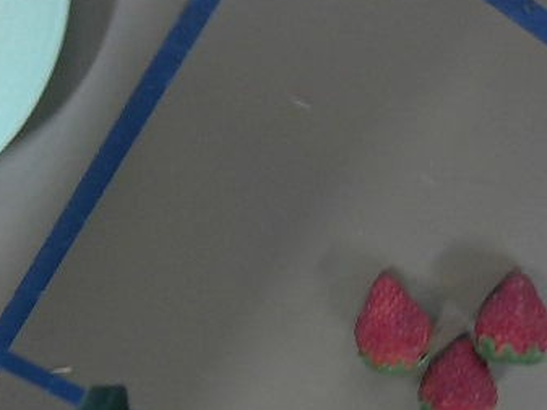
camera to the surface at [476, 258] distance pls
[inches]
around 12.4 inches
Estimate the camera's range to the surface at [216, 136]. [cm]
around 29.4 centimetres
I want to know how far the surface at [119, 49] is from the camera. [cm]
around 28.1 centimetres
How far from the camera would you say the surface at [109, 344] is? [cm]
around 33.0 centimetres
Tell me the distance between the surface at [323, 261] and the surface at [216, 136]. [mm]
around 69 millimetres
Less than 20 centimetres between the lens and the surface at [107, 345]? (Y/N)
N
